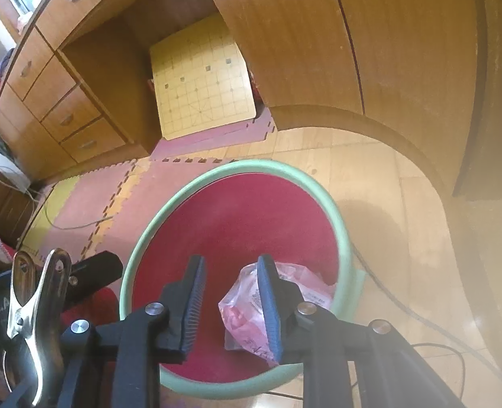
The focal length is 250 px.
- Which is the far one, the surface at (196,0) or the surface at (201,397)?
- the surface at (196,0)
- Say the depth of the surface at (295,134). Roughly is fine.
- approx. 70cm
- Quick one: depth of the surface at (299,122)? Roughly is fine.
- approx. 69cm
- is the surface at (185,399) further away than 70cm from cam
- no
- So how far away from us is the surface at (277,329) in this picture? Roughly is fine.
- approx. 8cm
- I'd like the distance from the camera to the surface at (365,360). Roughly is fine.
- approx. 7cm
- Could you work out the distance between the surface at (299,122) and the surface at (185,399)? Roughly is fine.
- approx. 74cm
